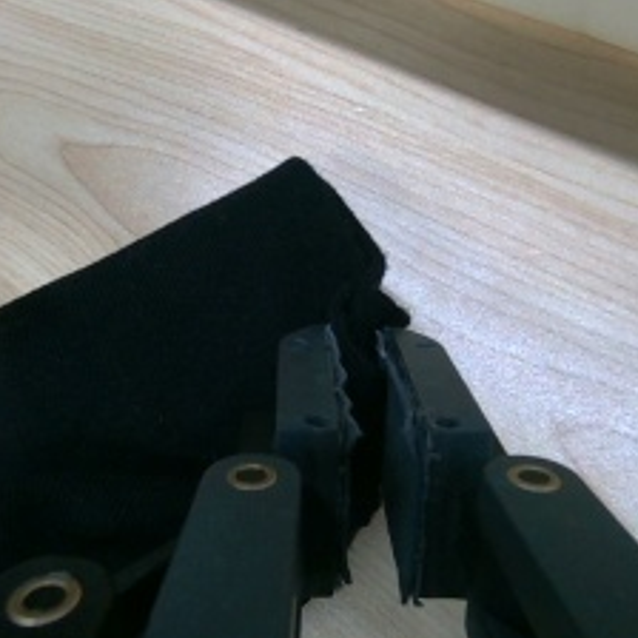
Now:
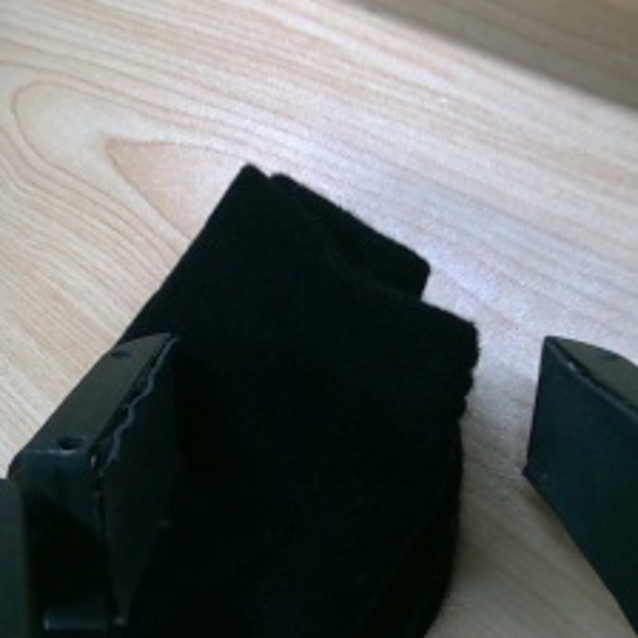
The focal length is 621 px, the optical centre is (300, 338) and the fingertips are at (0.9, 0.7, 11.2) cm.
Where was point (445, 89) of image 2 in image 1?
[362, 100]
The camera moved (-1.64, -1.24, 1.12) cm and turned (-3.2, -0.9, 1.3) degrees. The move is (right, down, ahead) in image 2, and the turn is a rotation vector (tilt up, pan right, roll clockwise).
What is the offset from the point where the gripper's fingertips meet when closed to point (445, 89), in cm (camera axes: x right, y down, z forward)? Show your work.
Match in image 1: (362, 100)
Lens distortion: small
Without the rotation = (362, 100) rotated by (3.2, 0.9, -1.3) degrees = (367, 57)
Disparity in x = 367 - 445 = -78 px
Pixels from centre = 367 - 300 = 67 px
Depth = (focal length · move right - pixels from centre · move ahead) / disparity = (621 · (-1.64) - 67 · 1.12) / (-78) = (-1018.44 - 75.04) / (-78) = -1093.48 / (-78) = 14.0 cm
Right of the camera = (x - centre x) · depth / focal length = (445 - 300) · 14.0 / 621 = 3.3 cm
Down from the camera = (y - centre y) · depth / focal length = (89 - 338) · 14.0 / 621 = -5.6 cm
Offset = (right, down, depth) - fingertips = (3.3, -5.6, 14.0) - (0.9, 0.7, 11.2) = (2.4, -6.3, 2.8) cm
Between the fingers? no
